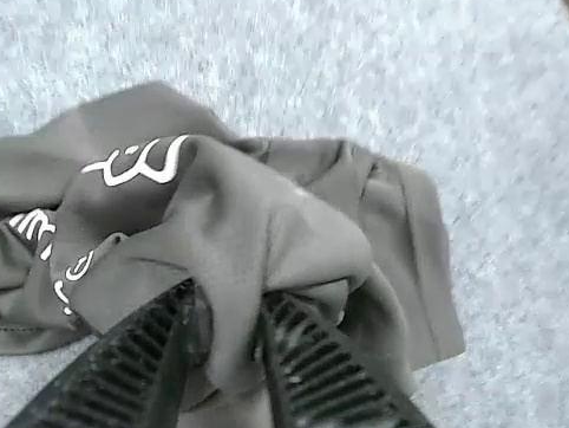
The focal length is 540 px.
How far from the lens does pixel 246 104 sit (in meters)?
0.259

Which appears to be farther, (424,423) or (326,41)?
(326,41)

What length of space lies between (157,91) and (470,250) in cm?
17.5

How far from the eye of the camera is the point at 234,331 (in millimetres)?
127

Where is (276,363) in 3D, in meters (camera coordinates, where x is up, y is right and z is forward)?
(-0.028, -0.001, 0.101)

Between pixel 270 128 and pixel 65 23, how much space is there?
10.7 centimetres

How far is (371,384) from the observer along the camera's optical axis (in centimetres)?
9.3

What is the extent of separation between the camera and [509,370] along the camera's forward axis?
28.3cm

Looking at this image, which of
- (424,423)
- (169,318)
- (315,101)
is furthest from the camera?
(315,101)

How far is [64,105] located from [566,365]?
281 millimetres

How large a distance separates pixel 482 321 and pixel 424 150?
0.298 ft

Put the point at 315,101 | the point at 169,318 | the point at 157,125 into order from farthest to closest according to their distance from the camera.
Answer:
the point at 315,101 → the point at 157,125 → the point at 169,318

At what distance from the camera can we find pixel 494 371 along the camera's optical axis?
0.919 ft

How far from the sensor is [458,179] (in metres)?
0.288

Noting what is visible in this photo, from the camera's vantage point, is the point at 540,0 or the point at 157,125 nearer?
the point at 157,125

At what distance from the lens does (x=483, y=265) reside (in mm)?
286

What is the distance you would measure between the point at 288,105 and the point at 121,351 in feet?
0.610

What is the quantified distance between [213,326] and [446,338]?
16.8 cm

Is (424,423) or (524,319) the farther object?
(524,319)

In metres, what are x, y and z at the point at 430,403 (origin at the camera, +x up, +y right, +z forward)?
(-0.092, 0.070, 0.270)

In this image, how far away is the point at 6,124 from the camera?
0.226 meters

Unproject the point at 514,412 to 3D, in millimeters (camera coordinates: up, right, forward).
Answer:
(-99, 114, 280)

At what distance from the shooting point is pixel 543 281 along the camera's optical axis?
0.295m
